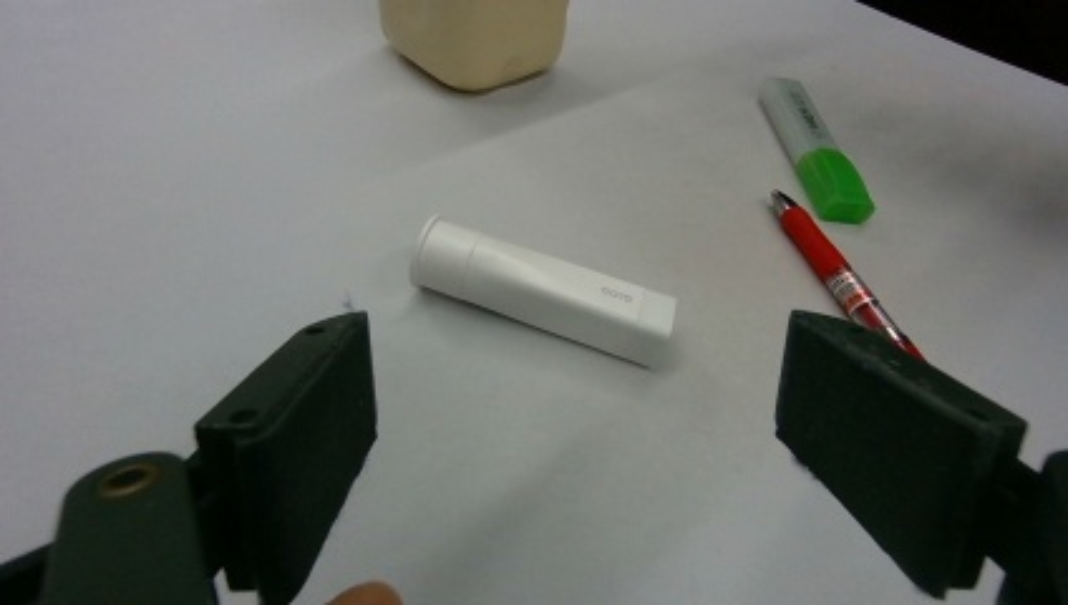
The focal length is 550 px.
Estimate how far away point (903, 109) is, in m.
0.356
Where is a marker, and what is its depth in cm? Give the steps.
Position in the image: (829, 175)
Edges: (791, 162), (831, 141)
Apparent size = sqrt((831 - 791)**2 + (162 - 141)**2) = 45 px
True size ~ 2.2 cm
Depth = focal length * true size / apparent size = 550 * 2.2 / 45 = 26.9 cm
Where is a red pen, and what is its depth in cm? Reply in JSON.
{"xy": [855, 296], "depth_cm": 21.5}
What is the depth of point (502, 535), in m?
0.146
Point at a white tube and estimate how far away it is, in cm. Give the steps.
Position in the image: (583, 306)
Edges: (415, 248), (668, 334)
Apparent size = sqrt((668 - 415)**2 + (334 - 248)**2) = 267 px
True size ~ 8.8 cm
Depth = focal length * true size / apparent size = 550 * 8.8 / 267 = 18.1 cm
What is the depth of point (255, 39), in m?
0.305
